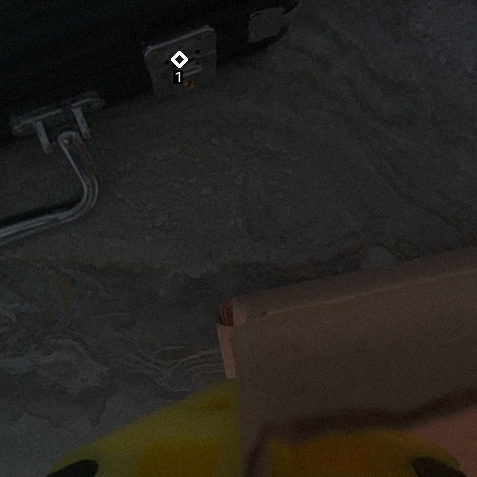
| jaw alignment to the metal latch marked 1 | left: 0.027 m and up: 0.046 m |
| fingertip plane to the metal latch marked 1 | 0.121 m |
